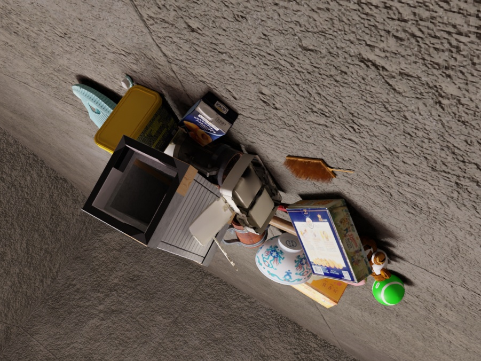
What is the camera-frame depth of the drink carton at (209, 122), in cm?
80.7
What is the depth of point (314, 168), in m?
0.748
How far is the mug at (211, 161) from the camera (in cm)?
89.4
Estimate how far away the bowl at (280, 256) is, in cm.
117.7
